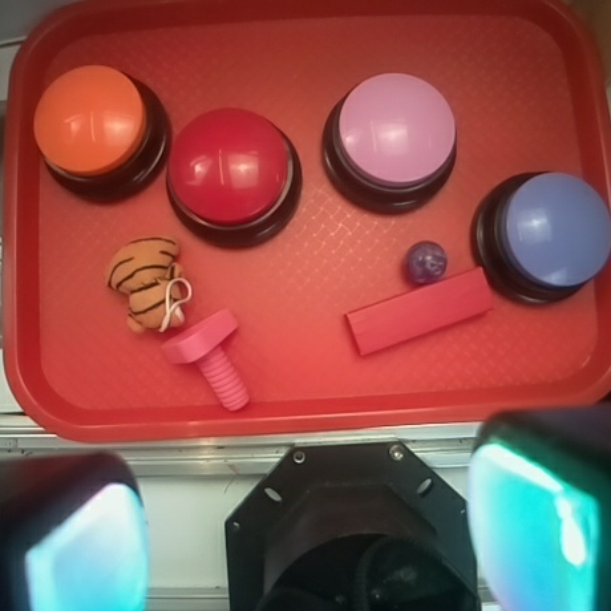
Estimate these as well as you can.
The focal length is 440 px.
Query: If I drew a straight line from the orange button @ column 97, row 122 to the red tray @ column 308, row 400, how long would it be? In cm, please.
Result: About 21.3 centimeters.
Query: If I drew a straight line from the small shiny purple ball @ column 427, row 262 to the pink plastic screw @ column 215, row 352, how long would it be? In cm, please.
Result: About 13.8 centimeters.
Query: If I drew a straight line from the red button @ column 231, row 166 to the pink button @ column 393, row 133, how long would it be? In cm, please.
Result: About 9.8 centimeters.
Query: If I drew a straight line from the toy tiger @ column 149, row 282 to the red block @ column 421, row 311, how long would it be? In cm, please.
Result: About 16.5 centimeters.
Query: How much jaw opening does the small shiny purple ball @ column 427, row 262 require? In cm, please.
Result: About 2.5 centimeters.
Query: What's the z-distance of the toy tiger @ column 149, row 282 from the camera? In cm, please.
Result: About 25.4 centimeters.
